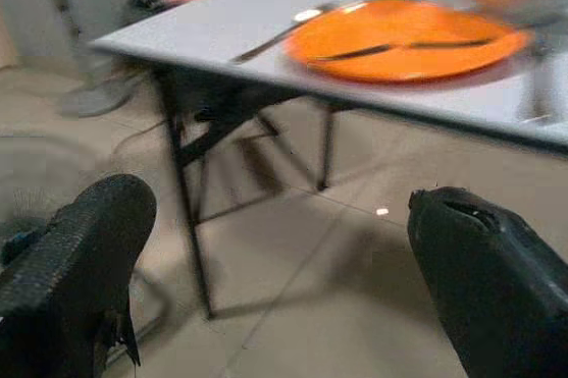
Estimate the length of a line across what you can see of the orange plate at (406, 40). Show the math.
True size ≈ 23.2 cm
Opposite edges: (288, 40), (528, 40)
Size in the image = 528 − 288 = 240 px
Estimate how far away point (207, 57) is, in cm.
49.0
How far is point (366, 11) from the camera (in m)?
0.52
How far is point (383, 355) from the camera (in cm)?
87.3
